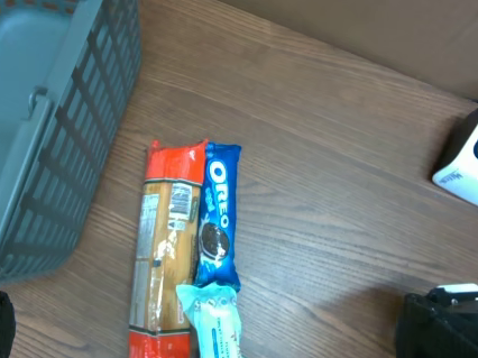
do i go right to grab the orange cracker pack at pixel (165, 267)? No
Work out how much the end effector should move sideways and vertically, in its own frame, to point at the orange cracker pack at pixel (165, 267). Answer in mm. Left 40 millimetres, down 205 millimetres
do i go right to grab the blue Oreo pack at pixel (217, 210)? Yes
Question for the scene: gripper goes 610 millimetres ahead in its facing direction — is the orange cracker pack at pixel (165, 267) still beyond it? No
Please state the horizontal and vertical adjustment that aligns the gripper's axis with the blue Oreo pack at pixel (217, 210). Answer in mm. Right 22 millimetres, down 161 millimetres
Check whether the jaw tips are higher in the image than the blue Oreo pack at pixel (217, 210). No
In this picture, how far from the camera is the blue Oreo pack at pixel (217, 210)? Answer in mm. About 464 millimetres
